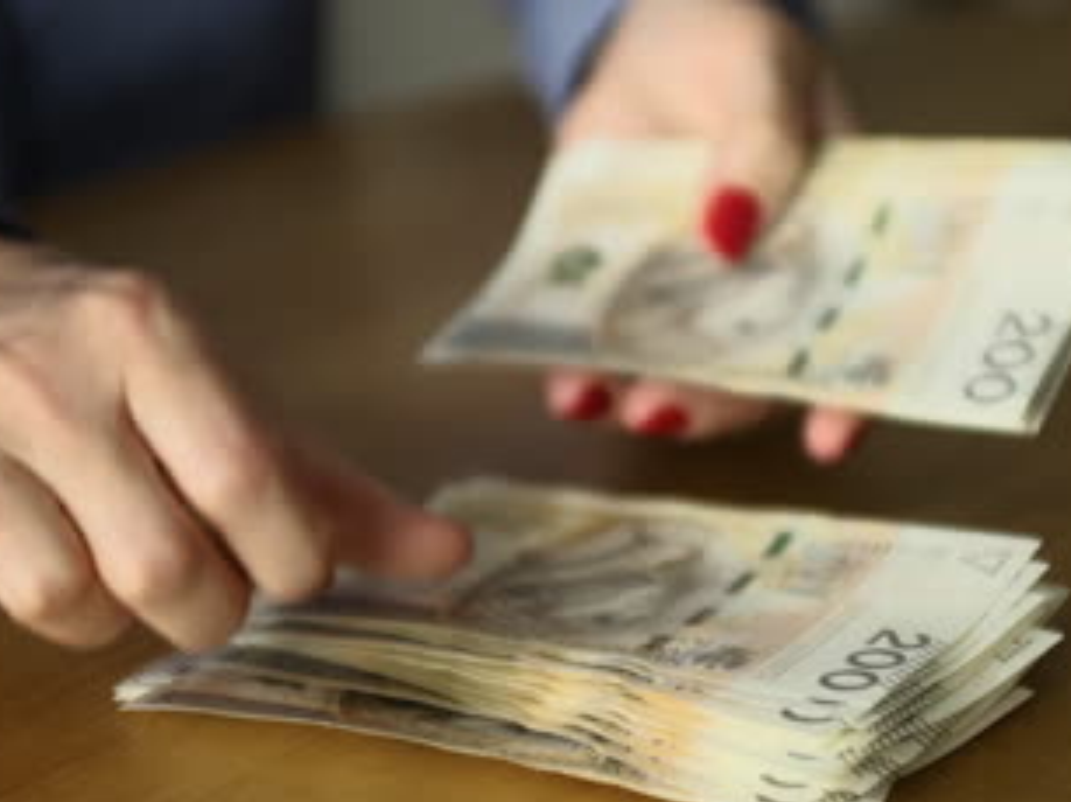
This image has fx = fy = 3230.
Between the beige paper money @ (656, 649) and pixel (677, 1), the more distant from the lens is pixel (677, 1).
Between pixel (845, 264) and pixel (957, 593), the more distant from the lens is pixel (845, 264).
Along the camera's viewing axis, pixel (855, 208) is 69 cm out.
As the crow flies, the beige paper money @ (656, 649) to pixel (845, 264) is 16 cm.
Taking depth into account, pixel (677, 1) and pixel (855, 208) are 9 cm apart.
